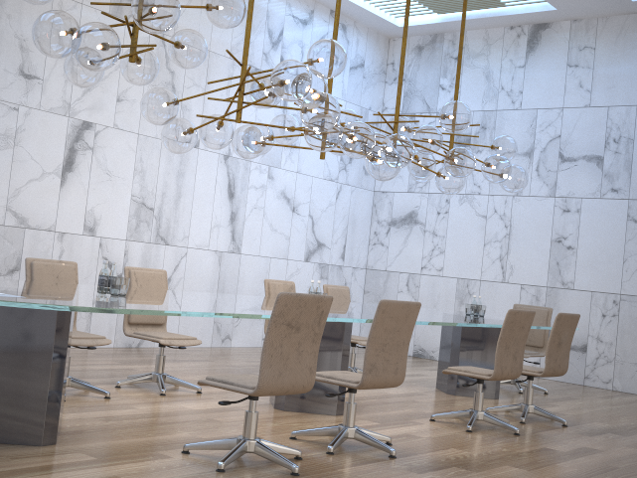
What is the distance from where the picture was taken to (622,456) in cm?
668

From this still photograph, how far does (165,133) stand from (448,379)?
4.27 m

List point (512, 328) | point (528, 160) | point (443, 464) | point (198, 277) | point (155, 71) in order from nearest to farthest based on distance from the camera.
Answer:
1. point (443, 464)
2. point (155, 71)
3. point (512, 328)
4. point (198, 277)
5. point (528, 160)

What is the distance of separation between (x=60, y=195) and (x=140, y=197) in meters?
1.14

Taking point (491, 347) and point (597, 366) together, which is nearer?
point (491, 347)

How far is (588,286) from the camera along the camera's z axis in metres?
12.0

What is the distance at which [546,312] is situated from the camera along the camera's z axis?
1061 cm

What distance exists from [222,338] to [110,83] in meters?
3.67

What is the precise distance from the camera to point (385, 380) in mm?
5702

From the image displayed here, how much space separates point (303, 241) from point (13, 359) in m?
8.17

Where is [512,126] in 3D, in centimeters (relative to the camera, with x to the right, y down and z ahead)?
(279, -162, 1284)

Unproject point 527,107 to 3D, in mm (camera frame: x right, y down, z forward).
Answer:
(2980, -1879, 12732)

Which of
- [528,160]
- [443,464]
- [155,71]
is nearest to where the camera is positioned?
[443,464]

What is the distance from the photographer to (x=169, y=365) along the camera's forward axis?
907 cm

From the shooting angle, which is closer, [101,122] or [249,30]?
[249,30]

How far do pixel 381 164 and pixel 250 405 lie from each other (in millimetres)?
2420

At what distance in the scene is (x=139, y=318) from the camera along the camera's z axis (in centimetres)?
749

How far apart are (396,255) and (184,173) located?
428 centimetres

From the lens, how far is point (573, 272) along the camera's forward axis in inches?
477

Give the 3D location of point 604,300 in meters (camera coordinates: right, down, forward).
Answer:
(3.77, 0.81, 11.83)

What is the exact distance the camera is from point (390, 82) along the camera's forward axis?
14187mm

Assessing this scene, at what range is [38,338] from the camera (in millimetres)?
4825

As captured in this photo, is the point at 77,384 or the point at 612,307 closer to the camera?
the point at 77,384
